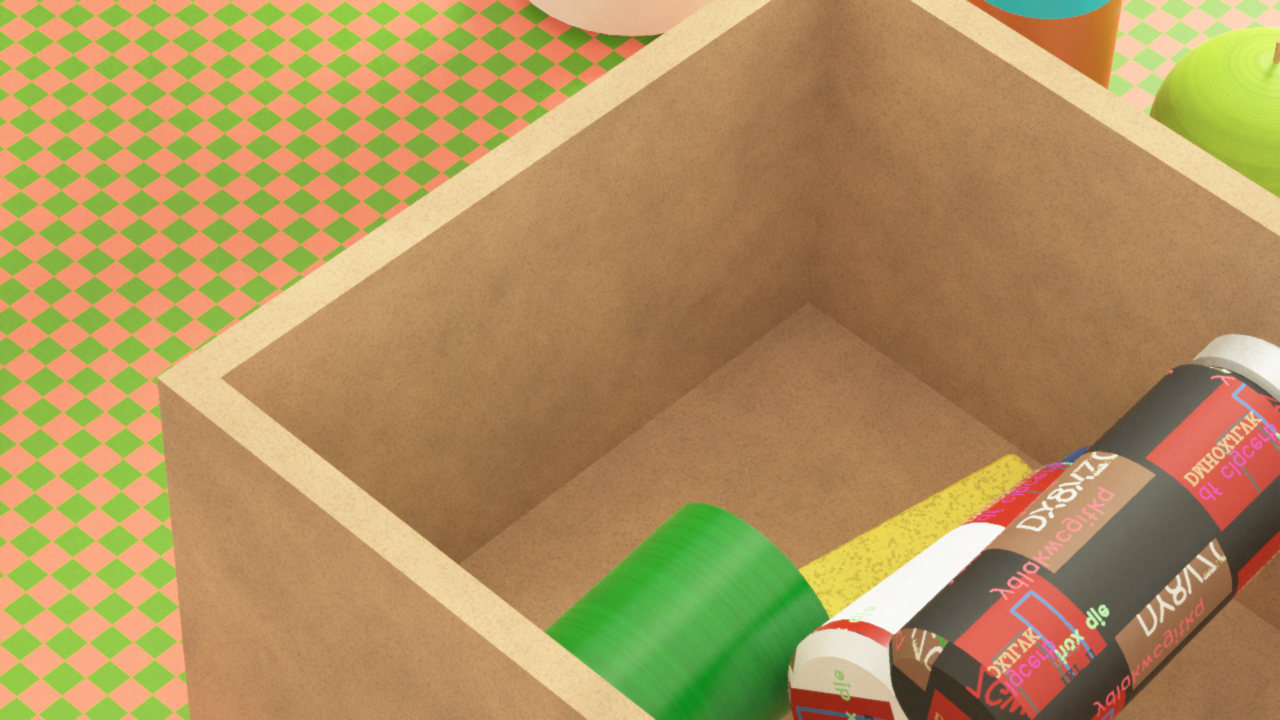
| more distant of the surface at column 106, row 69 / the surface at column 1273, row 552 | the surface at column 106, row 69 |
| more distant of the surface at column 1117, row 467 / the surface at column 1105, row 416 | the surface at column 1105, row 416 |
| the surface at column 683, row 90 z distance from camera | 1.25m |
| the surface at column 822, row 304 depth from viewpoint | 1.39m |
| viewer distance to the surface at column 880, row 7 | 1.27m |
